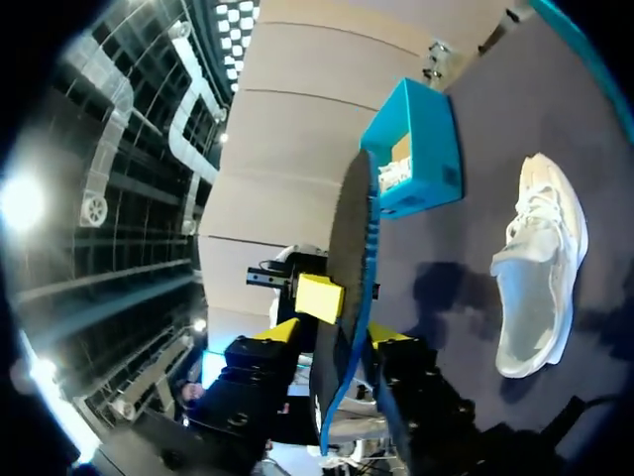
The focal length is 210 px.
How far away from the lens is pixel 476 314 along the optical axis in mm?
303

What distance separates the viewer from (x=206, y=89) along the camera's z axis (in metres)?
3.884

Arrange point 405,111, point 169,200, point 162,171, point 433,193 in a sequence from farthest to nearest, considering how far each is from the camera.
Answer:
point 169,200 > point 162,171 > point 405,111 > point 433,193

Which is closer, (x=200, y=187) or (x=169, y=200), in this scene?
(x=169, y=200)

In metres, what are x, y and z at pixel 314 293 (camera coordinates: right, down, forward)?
(-0.010, 0.030, 0.127)

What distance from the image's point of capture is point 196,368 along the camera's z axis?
196.41 inches

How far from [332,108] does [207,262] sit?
5.835 feet

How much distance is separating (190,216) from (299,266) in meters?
6.926

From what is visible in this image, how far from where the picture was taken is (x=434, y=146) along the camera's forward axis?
370 millimetres

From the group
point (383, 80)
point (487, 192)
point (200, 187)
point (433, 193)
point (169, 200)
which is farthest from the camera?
point (200, 187)

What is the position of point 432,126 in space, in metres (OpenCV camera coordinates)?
(0.226, -0.262, 0.373)

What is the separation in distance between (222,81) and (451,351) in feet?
23.497

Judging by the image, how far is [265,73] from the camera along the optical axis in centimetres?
139.7

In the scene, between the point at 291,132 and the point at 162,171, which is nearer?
the point at 291,132

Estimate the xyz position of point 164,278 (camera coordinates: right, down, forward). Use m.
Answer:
(-4.881, 1.005, 4.643)

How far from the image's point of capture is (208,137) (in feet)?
16.783

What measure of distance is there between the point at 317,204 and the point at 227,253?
2.843 ft

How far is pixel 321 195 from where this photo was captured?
1771 millimetres

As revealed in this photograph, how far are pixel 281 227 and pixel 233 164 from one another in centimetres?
77.2

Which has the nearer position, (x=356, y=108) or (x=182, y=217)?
(x=356, y=108)

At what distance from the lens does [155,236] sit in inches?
163.21

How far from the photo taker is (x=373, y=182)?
3.38 inches

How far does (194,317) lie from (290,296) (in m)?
7.780
